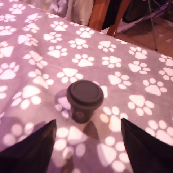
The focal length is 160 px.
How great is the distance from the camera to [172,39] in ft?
6.165

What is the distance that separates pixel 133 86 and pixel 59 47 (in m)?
0.132

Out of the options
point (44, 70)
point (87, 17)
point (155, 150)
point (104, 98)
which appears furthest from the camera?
point (87, 17)

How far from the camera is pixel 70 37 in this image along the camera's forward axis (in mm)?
289

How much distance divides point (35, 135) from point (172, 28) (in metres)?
2.391

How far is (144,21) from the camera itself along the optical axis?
2.129 meters

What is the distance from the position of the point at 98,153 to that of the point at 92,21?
38.0 cm

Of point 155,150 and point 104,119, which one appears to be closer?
point 155,150

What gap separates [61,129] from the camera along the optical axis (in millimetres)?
163

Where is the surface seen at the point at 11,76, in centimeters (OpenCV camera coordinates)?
(-9.6, -1.2, 20.6)

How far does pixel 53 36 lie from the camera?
0.284 meters

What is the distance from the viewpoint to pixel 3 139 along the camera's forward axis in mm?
144

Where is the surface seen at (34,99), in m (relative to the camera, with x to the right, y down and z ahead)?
(-0.056, 0.015, 0.175)

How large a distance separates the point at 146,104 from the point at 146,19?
2291mm

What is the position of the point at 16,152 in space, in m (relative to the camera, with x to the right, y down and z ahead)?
(-0.034, 0.033, 0.079)

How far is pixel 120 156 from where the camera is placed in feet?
0.507

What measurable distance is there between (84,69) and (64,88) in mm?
47

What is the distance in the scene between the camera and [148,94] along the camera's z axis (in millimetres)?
216

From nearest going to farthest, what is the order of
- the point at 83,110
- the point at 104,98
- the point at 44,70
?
the point at 83,110, the point at 104,98, the point at 44,70

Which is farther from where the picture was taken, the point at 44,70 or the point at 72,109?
the point at 44,70

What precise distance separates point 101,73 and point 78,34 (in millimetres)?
106

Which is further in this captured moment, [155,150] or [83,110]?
[83,110]

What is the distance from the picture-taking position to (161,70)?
0.841 feet
